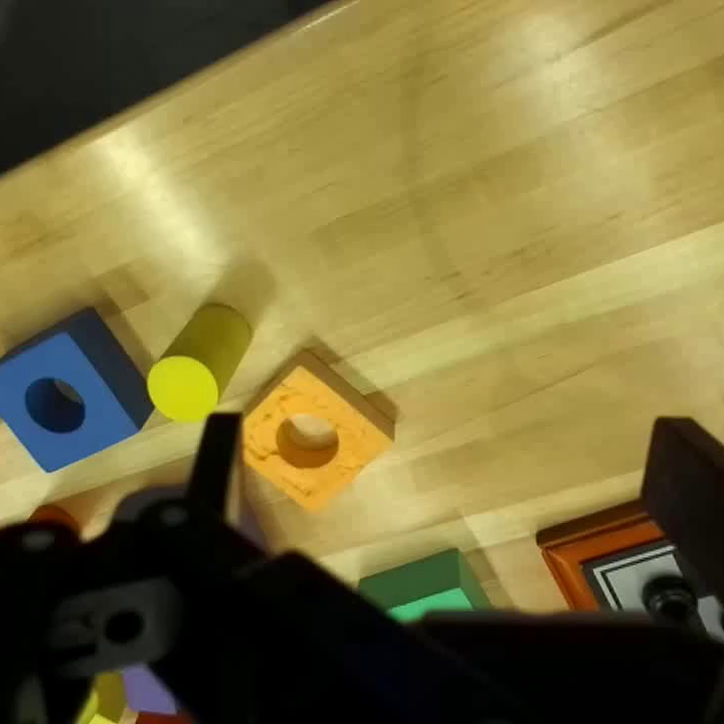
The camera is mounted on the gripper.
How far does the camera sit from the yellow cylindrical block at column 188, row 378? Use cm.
37.5 cm from the camera.
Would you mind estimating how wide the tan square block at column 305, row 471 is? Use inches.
About 3.0 in, judging by the image.
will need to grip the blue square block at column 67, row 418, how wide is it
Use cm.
I'd put it at 8.3 cm.
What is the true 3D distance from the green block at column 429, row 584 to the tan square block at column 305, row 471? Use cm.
The distance is about 11.1 cm.
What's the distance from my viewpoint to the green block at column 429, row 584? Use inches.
About 18.5 in.
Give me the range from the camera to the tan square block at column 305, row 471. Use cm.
45.0 cm.
